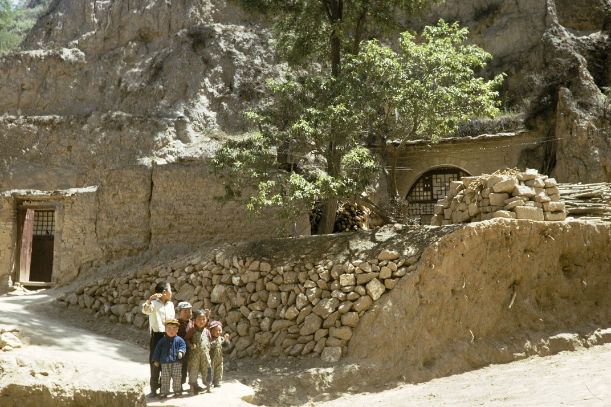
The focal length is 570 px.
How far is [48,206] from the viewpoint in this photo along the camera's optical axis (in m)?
12.6

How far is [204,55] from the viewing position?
16.0 meters

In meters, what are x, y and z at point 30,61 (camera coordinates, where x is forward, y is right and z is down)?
(15.41, -7.39, -3.82)

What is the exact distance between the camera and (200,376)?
7855mm

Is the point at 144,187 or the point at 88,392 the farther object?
the point at 144,187

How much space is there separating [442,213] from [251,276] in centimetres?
357

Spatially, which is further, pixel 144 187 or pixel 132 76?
pixel 132 76

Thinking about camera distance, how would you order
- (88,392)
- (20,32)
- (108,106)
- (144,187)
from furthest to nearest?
(20,32) → (108,106) → (144,187) → (88,392)

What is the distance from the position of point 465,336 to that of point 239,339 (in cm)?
342

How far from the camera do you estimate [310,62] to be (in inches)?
508

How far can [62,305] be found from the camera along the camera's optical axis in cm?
1055

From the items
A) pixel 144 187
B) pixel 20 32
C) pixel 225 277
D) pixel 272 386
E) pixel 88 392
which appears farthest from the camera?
pixel 20 32

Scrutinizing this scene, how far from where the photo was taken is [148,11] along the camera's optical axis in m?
16.6

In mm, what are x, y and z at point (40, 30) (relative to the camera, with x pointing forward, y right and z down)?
(16920, -7803, -5099)

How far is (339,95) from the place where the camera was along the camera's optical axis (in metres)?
9.64

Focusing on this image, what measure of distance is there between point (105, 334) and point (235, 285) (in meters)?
2.52

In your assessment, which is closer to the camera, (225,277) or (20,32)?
(225,277)

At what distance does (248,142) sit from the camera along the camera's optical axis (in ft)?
33.8

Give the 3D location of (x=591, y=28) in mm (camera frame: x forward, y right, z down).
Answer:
(16649, 8374, -5123)

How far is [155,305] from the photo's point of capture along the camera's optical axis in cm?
692

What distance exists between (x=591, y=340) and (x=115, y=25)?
14.5m

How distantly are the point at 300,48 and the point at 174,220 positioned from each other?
14.5 ft

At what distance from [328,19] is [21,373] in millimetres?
8858
